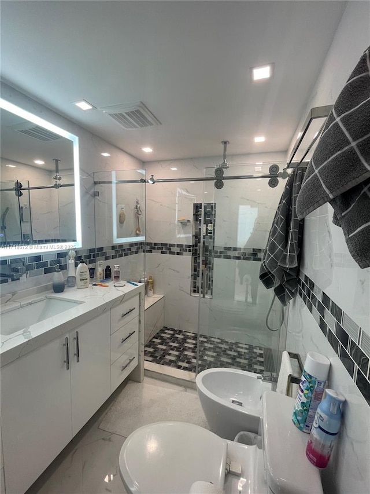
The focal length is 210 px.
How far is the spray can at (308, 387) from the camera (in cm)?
64.7
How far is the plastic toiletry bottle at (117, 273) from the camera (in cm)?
194.1
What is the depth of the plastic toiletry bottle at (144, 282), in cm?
246.7
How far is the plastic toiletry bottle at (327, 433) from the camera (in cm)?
54.3
